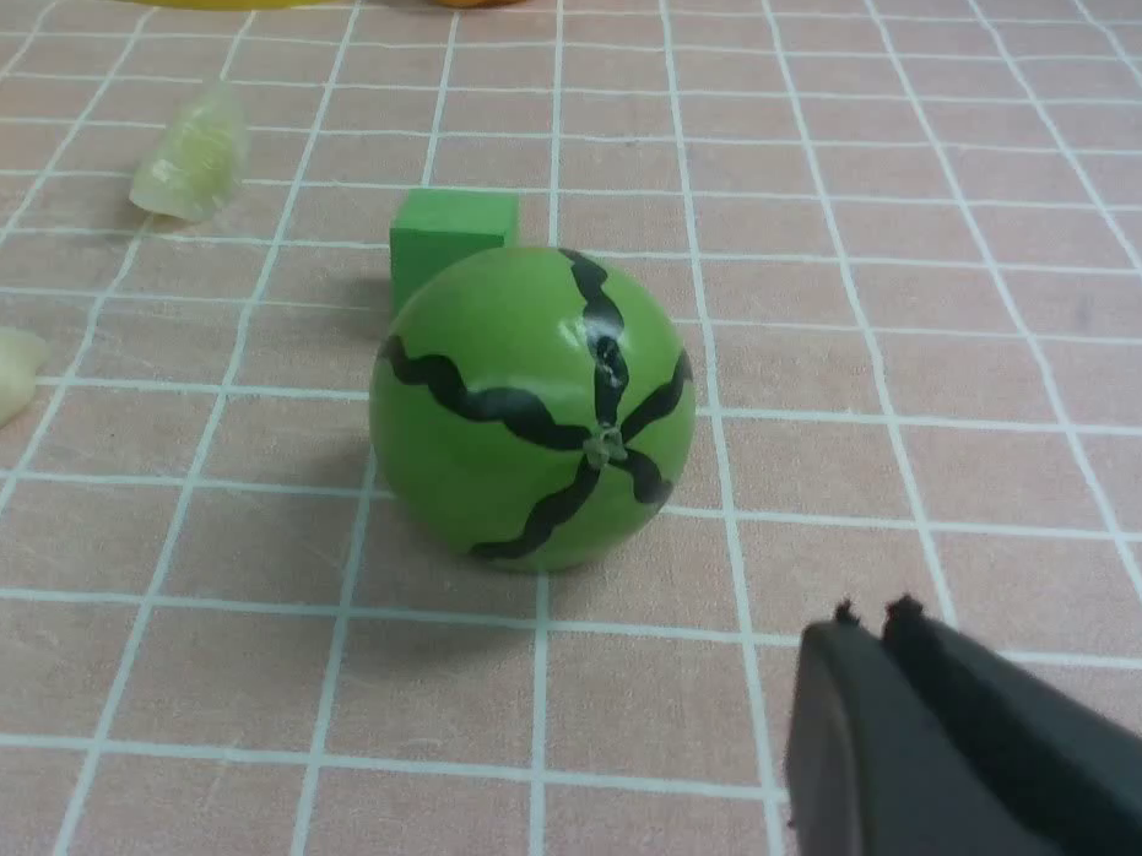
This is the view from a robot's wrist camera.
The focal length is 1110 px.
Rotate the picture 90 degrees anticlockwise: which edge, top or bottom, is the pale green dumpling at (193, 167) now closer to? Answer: Bottom.
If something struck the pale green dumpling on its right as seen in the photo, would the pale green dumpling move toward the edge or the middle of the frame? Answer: The edge.
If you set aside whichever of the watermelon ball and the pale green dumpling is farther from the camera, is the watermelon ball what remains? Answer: Yes.
